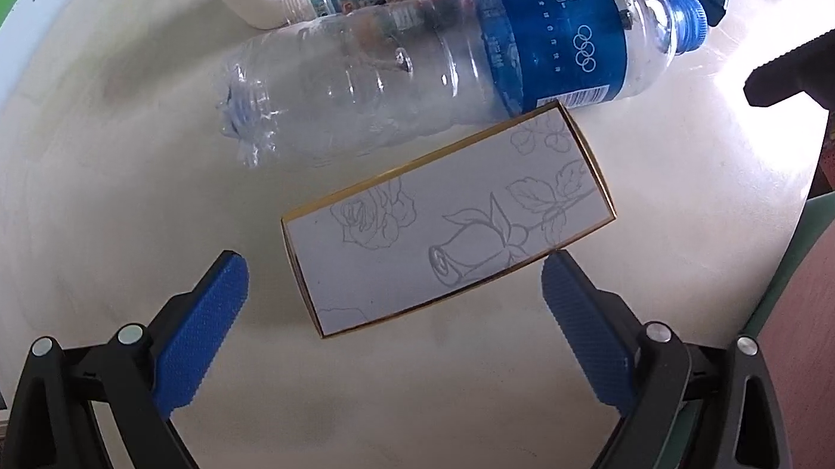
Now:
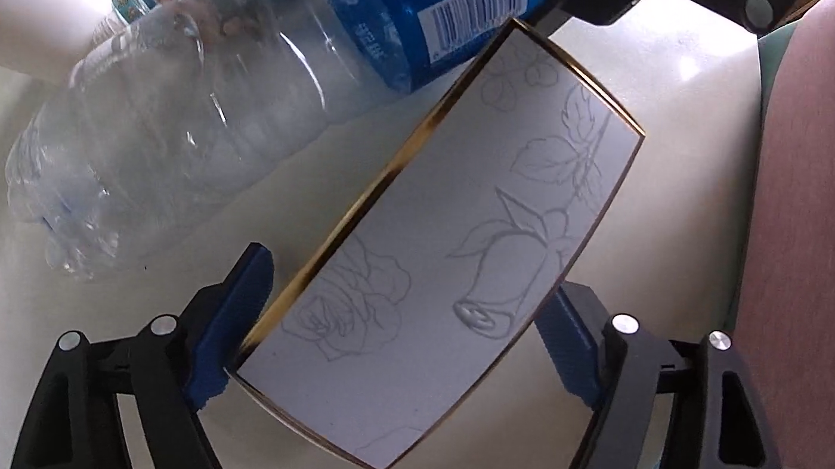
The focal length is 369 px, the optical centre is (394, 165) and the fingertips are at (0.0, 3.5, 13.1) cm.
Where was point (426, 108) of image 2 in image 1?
[477, 131]
